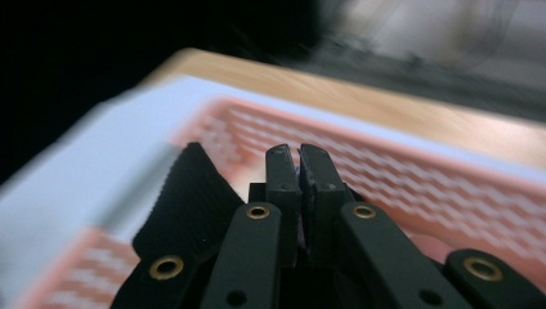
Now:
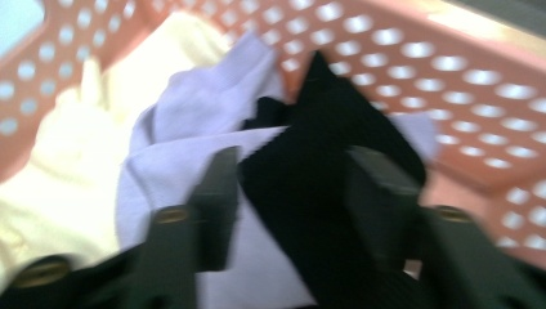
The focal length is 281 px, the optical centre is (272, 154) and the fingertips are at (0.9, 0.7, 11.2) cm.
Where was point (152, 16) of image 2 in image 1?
[249, 156]
